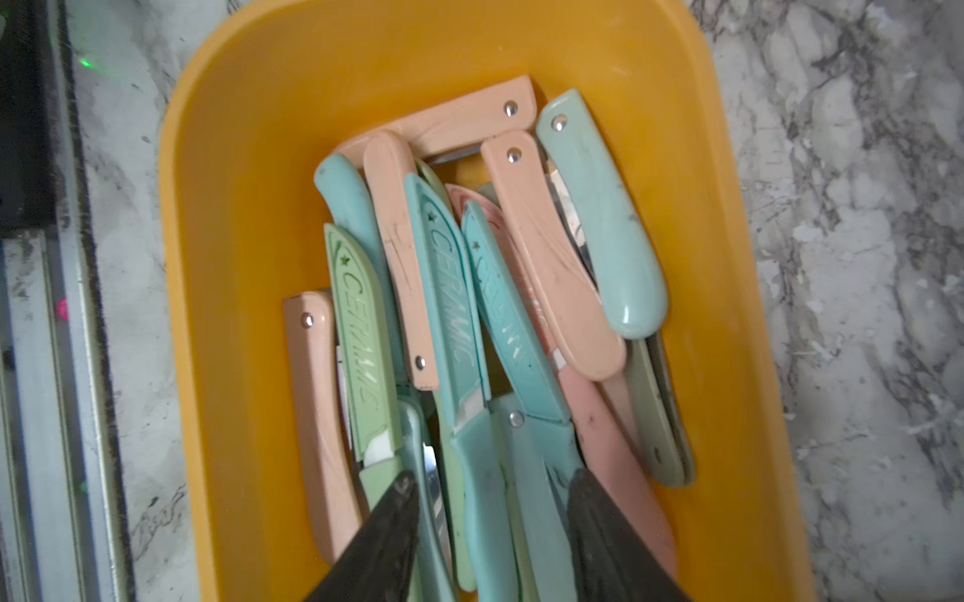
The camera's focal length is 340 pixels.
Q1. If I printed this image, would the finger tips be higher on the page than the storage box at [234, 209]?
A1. No

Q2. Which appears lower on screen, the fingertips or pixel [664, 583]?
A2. Pixel [664, 583]

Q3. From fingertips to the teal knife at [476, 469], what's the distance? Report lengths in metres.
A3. 0.034 metres

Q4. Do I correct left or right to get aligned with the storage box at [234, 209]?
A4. Left

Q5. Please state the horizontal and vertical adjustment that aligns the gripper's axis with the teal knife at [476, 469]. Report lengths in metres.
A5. 0.004 metres to the left, 0.023 metres down

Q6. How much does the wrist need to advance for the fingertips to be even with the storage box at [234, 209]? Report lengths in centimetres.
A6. 5.5 centimetres

